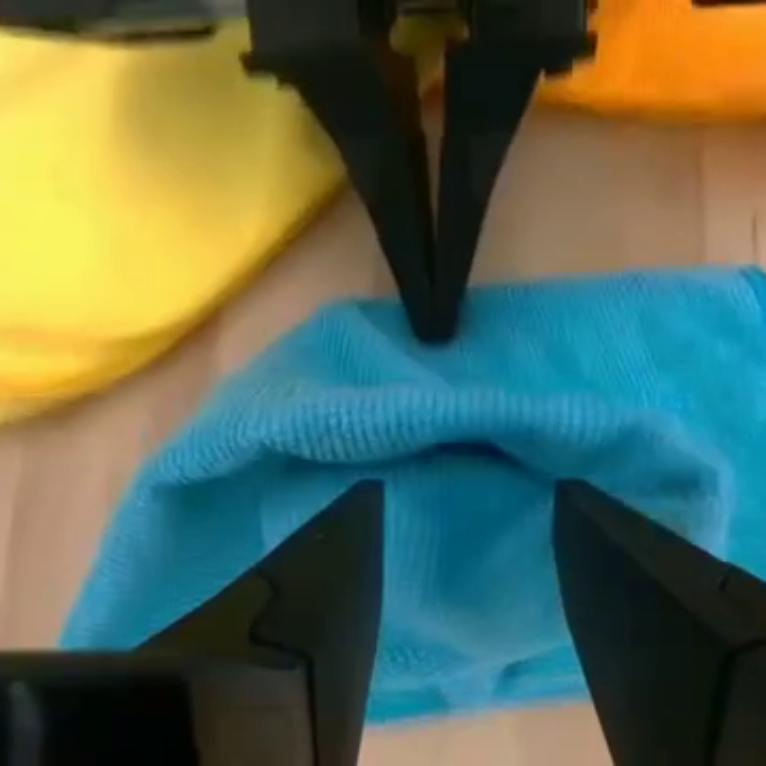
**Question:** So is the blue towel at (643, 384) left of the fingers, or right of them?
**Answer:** right

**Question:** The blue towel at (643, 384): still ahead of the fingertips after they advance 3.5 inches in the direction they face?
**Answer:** no

